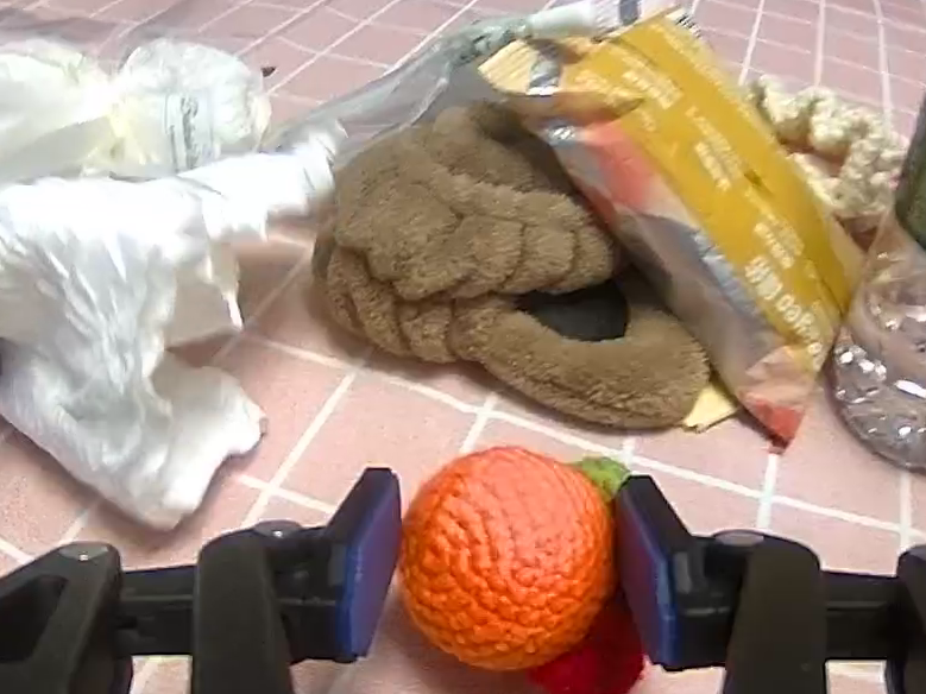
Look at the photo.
What distance is the orange crocheted ball from the camera at in inches? Tell me briefly.
=> Roughly 5 inches from the viewpoint.
What's the biggest dimension of the yellow snack bag in inches? Tell me briefly.
=> Around 4 inches, longest side.
Estimate depth: the yellow snack bag. [inches] Tell me briefly.
=> 9 inches.
